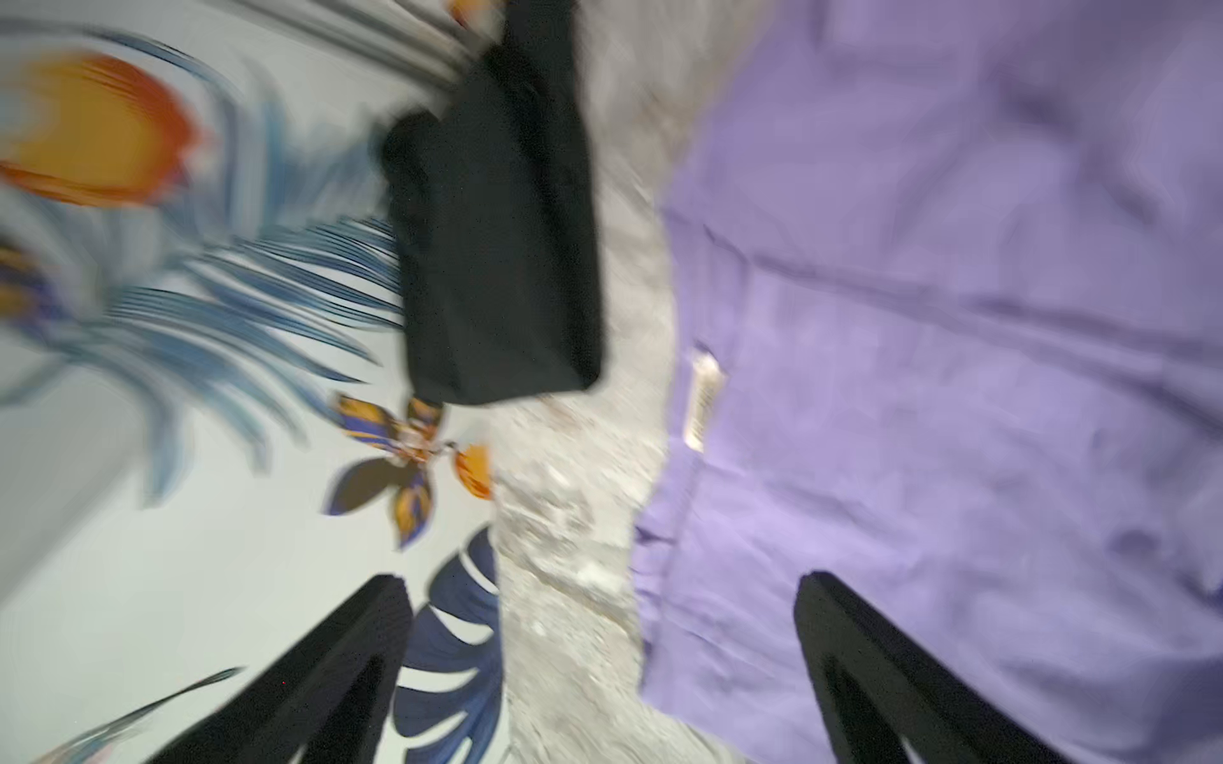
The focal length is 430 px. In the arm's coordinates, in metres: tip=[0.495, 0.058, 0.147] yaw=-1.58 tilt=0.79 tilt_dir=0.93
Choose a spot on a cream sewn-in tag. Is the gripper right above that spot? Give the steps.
Cream sewn-in tag: pixel (707, 372)
Going straight down, the gripper lands at: (783, 467)
Error right in the image ≈ -0.037 m
Error up in the image ≈ 0.041 m
Image right, in the arm's axes = (cos(yaw), sin(yaw)) = (cos(-1.58), sin(-1.58)) = (-0.009, -1.000)
Image up, in the arm's axes = (-sin(yaw), cos(yaw)) = (1.000, -0.009)
Move = error right × image right + error up × image up = -0.037 × (-0.009, -1.000) + 0.041 × (1.000, -0.009) = (0.041, 0.037) m
New position = tip + move = (0.495, 0.058) + (0.041, 0.037) = (0.536, 0.095) m
Length of the move = √(0.041² + 0.037²) = 0.055 m
Lined up (within 0.02 m)? 0.055 ≥ 0.02, so no
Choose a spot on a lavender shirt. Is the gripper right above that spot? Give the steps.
Lavender shirt: pixel (944, 211)
Going straight down, the gripper lands at: (783, 467)
Error right in the image ≈ 0.057 m
Error up in the image ≈ 0.099 m
Image right, in the arm's axes = (cos(yaw), sin(yaw)) = (cos(-1.58), sin(-1.58)) = (-0.009, -1.000)
Image up, in the arm's axes = (-sin(yaw), cos(yaw)) = (1.000, -0.009)
Move = error right × image right + error up × image up = 0.057 × (-0.009, -1.000) + 0.099 × (1.000, -0.009) = (0.098, -0.058) m
New position = tip + move = (0.495, 0.058) + (0.098, -0.058) = (0.593, 0.000) m
Length of the move = √(0.098² + (-0.058)²) = 0.114 m
Lined up (within 0.02 m)? 0.114 ≥ 0.02, so no
